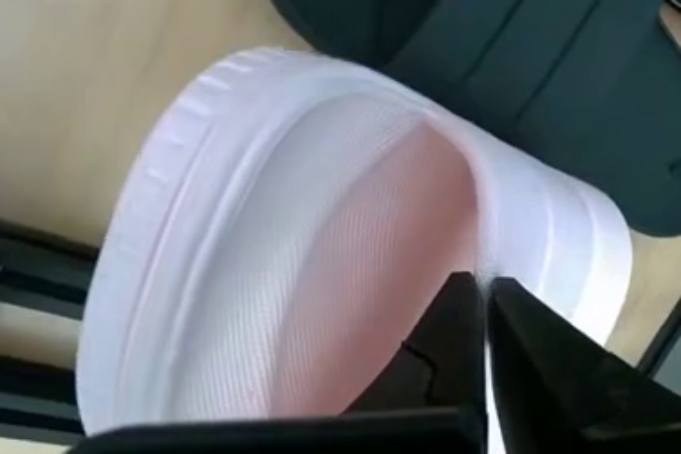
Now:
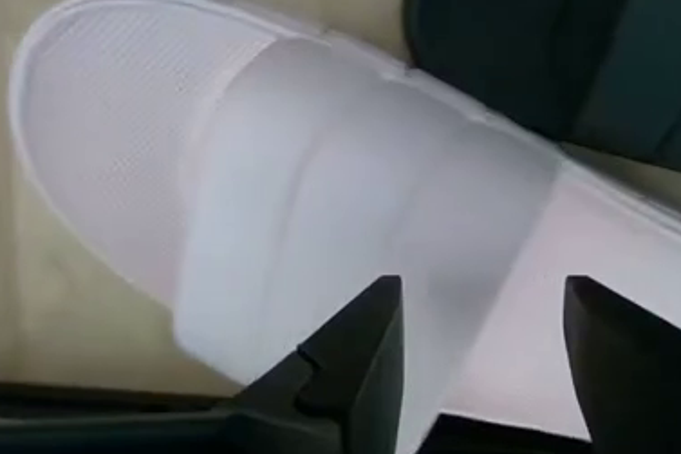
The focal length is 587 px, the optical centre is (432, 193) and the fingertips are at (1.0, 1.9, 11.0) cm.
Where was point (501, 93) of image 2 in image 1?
[338, 31]
